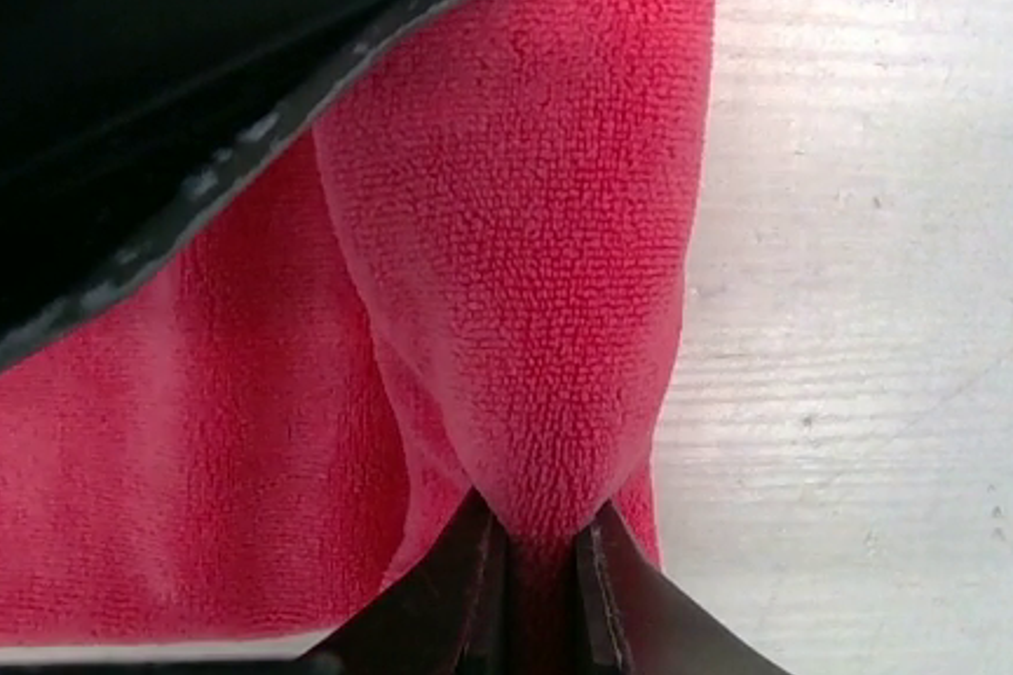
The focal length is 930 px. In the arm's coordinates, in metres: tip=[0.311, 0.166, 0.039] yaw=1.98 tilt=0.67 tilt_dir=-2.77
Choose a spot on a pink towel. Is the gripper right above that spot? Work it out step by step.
Pink towel: at (430, 312)
Where the gripper would land: (542, 509)
Gap right in the image: about -0.016 m
Gap up in the image: about 0.033 m
Image right, in the arm's axes = (cos(yaw), sin(yaw)) = (cos(1.98), sin(1.98)) = (-0.398, 0.917)
Image up, in the arm's axes = (-sin(yaw), cos(yaw)) = (-0.917, -0.398)
Move = gap right * image right + gap up * image up = -0.016 * (-0.398, 0.917) + 0.033 * (-0.917, -0.398) = (-0.024, -0.028) m
Goal = tip + move = (0.311, 0.166) + (-0.024, -0.028) = (0.287, 0.138) m
Distance to move = sqrt((-0.024)^2 + (-0.028)^2) = 0.037 m
Lined up (within 0.02 m)? 0.037 >= 0.02, so no
